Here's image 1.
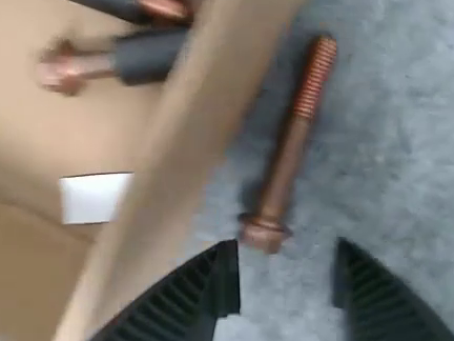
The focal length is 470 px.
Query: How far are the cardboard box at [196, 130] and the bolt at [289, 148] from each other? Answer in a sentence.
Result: The cardboard box at [196, 130] and the bolt at [289, 148] are 4 cm apart.
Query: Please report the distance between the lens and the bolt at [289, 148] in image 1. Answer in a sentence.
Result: The z-distance from the camera to the bolt at [289, 148] in image 1 is 16 cm.
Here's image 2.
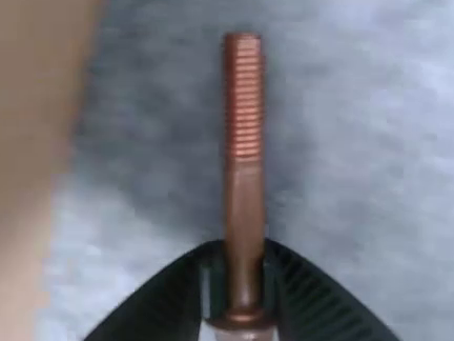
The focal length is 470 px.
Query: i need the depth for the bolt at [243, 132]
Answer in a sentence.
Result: The depth of the bolt at [243, 132] is 10 cm.
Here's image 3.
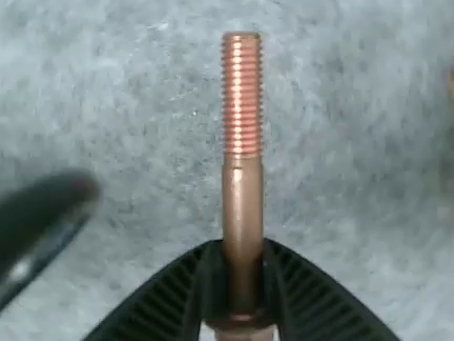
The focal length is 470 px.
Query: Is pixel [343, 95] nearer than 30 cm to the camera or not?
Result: yes
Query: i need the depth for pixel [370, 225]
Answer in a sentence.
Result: Pixel [370, 225] lies at roughly 23 cm from the camera.
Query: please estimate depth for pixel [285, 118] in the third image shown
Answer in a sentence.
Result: Pixel [285, 118] in the third image shown sits 21 cm from the camera.
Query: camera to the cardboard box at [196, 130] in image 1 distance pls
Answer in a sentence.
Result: The cardboard box at [196, 130] in image 1 appears at a camera distance of 13 cm.
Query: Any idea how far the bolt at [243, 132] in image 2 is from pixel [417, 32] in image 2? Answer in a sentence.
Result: Taking depth into account, the bolt at [243, 132] in image 2 and pixel [417, 32] in image 2 are 5 cm apart.
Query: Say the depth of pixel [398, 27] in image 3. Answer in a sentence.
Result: The camera depth at pixel [398, 27] in image 3 is 19 cm.
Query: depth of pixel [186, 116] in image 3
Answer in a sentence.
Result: From where the picture was taken, pixel [186, 116] in image 3 is about 21 cm away.
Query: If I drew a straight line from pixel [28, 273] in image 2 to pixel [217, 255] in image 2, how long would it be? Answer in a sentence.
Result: The vector from pixel [28, 273] in image 2 to pixel [217, 255] in image 2 has a length of 5 cm.
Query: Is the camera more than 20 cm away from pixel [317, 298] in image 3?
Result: no
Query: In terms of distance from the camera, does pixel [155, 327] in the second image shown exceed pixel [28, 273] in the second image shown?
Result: no
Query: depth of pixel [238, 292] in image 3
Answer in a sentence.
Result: The photo places pixel [238, 292] in image 3 at a depth of 12 cm.
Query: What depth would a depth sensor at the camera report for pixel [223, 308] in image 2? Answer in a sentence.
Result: Seen from the camera, pixel [223, 308] in image 2 lies at a depth of 11 cm.
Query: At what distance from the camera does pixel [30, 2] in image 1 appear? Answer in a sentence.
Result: Measured from the camera, pixel [30, 2] in image 1 is 19 cm away.
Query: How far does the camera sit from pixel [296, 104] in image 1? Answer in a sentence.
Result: Along the camera's viewing axis, pixel [296, 104] in image 1 is 16 cm out.
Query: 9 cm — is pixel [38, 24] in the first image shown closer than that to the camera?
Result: no
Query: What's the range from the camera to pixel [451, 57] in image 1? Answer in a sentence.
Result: The camera's distance to pixel [451, 57] in image 1 comes out to 15 cm.
